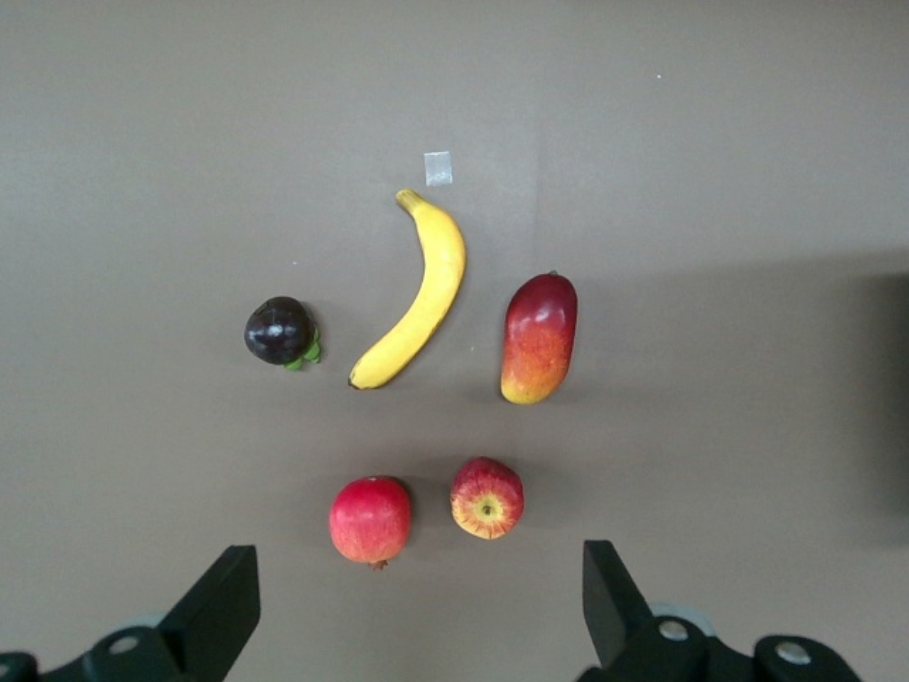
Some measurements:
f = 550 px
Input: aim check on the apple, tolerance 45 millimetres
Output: nope
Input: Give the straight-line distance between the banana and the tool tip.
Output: approximately 348 millimetres
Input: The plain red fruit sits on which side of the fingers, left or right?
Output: left
